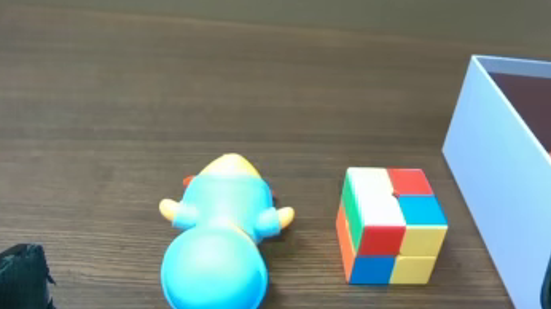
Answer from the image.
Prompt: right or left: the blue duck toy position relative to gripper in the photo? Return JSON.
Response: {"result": "left"}

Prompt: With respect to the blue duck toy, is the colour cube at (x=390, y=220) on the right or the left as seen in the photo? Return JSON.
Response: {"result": "right"}

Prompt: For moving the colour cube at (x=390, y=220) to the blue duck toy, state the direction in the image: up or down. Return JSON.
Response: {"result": "down"}

